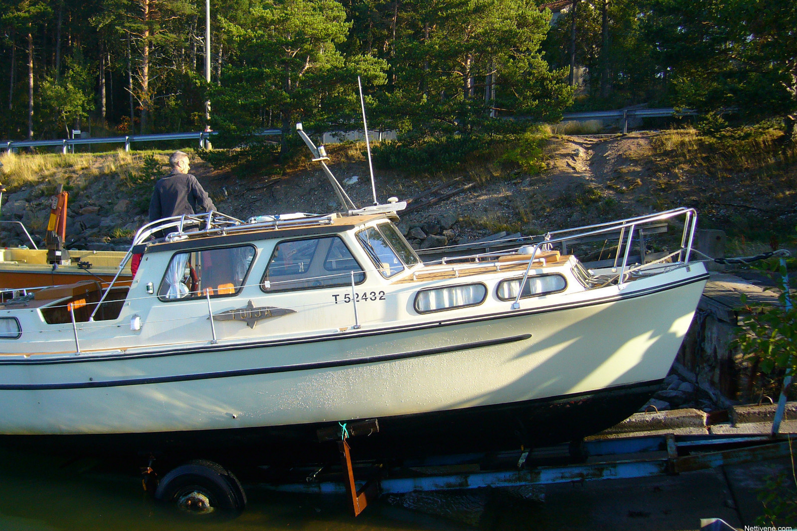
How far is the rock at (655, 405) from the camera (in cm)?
618.8
